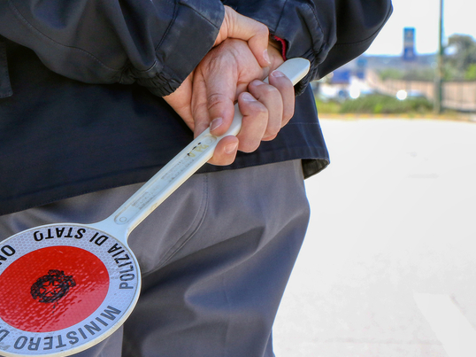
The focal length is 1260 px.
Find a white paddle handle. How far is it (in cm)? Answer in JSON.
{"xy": [183, 166], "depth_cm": 108.1}
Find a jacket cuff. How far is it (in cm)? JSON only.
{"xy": [185, 36], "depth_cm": 111.6}
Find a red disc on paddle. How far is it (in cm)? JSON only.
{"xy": [50, 289], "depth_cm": 104.0}
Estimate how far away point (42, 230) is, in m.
1.073
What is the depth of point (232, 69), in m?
1.143
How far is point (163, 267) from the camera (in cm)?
116.4
